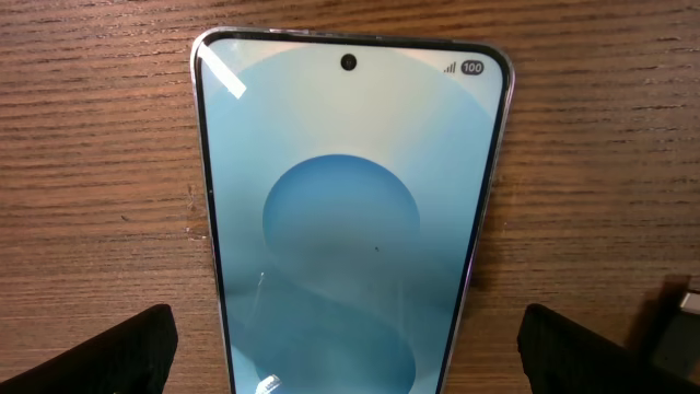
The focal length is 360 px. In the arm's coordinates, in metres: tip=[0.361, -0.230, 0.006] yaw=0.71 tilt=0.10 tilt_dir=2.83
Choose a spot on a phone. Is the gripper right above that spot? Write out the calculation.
Phone: pixel (353, 120)
Where the gripper would land: (349, 298)
Gap right in the image ≈ 0.001 m
Gap up in the image ≈ 0.053 m
Image right, in the arm's axes = (cos(yaw), sin(yaw)) = (cos(0.71), sin(0.71)) = (0.758, 0.652)
Image up, in the arm's axes = (-sin(yaw), cos(yaw)) = (-0.652, 0.758)
Move = gap right · image right + gap up · image up = 0.001 · (0.758, 0.652) + 0.053 · (-0.652, 0.758) = (-0.034, 0.041) m
Target = tip + move = (0.361, -0.230) + (-0.034, 0.041) = (0.327, -0.189) m
Distance to move = √((-0.034)² + 0.041²) = 0.053 m
Lined up (within 0.02 m)? 0.053 ≥ 0.02, so no
